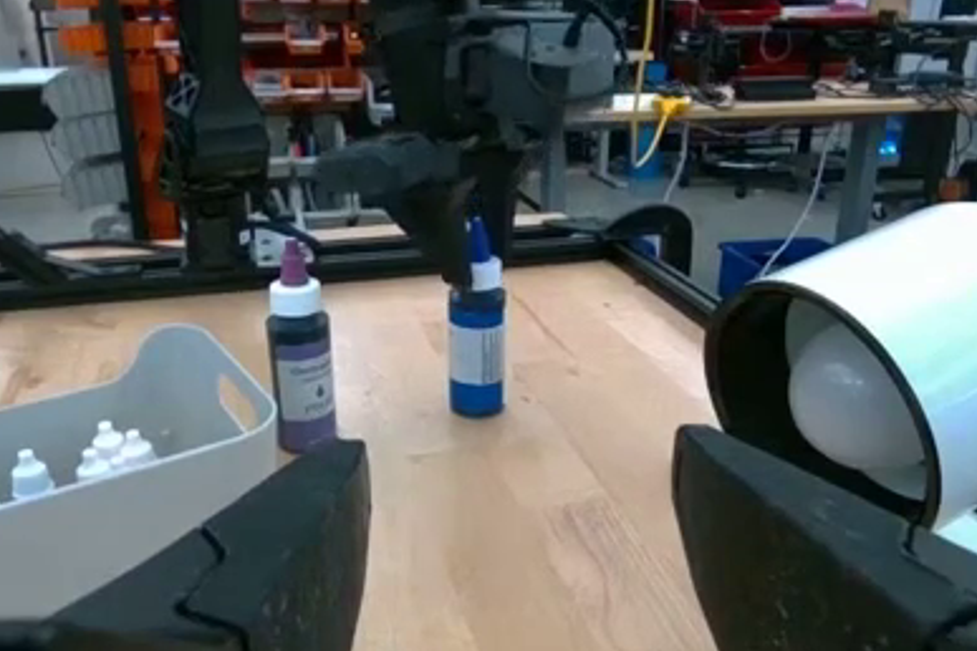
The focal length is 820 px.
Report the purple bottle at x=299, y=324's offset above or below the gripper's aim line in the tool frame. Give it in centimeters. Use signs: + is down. 10.3
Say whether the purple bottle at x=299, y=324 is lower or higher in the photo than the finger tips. higher
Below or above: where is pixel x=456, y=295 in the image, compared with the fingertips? above
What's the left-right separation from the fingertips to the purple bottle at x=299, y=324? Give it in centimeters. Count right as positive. -9.1
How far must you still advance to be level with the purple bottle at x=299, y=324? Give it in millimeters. 313
